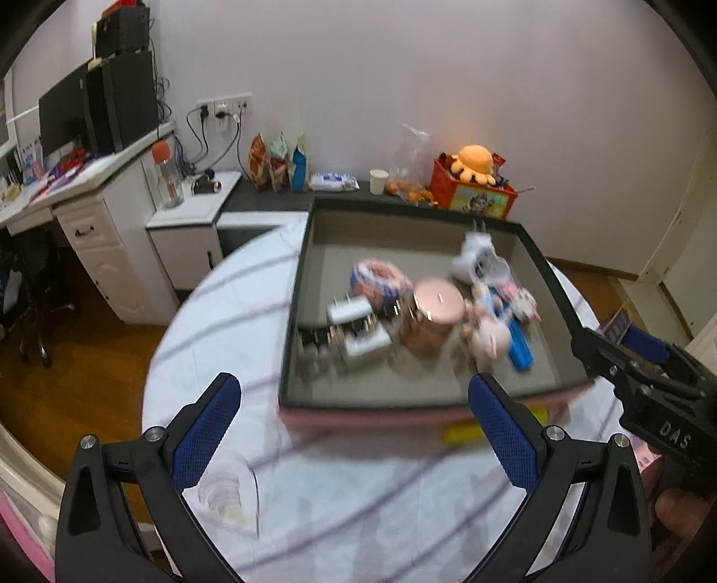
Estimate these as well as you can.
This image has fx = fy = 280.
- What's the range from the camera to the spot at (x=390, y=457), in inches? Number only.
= 7
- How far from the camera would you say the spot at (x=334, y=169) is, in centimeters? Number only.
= 110
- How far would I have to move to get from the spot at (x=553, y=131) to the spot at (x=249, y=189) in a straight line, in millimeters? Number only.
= 1453
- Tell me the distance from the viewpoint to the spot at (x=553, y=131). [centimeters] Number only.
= 89
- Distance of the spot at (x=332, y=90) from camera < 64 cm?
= no
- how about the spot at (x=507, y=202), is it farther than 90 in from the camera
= no
